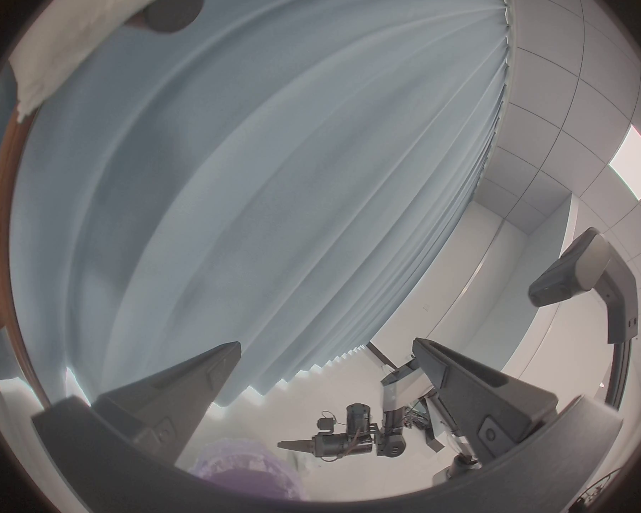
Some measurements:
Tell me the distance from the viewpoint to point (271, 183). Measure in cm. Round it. 27 cm or so.
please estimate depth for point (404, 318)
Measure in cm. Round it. It's about 246 cm away.
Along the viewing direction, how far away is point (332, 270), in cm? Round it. About 44 cm.
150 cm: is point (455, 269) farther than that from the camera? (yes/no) yes
